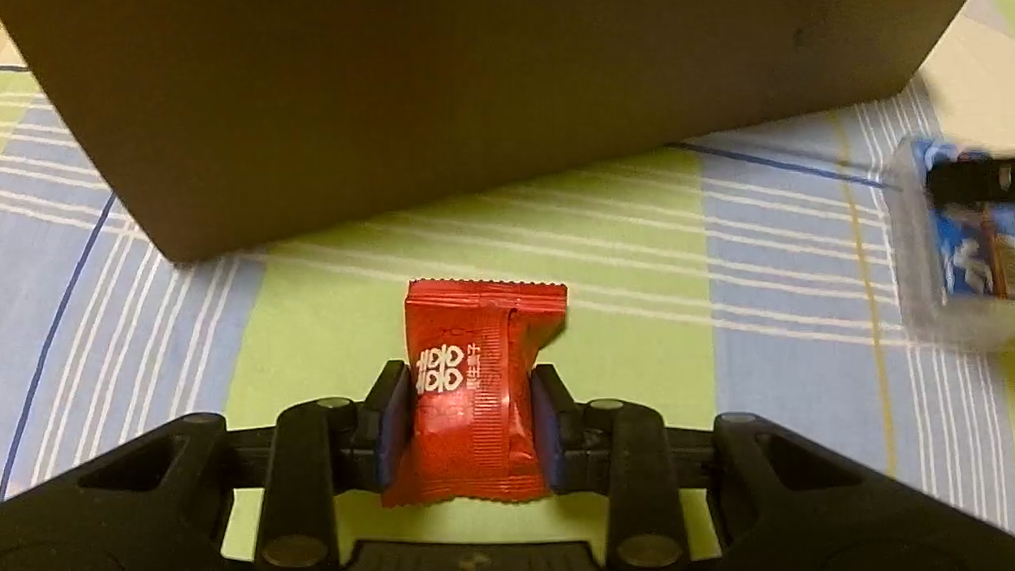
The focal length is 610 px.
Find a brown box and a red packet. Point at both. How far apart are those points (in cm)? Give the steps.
Brown box: pixel (489, 41), depth: about 14.6 cm
Red packet: pixel (475, 394), depth: about 14.8 cm
Gap in the image plane: about 8.8 cm
Depth gap = 14.8 - 14.6 = 0.2 cm
Straight-line distance = sqrt(gap in the image plane^2 + depth gap^2) = sqrt(8.8^2 + 0.2^2) = 8.8 cm
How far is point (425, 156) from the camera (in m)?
0.18
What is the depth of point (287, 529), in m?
0.07
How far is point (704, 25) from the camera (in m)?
0.16
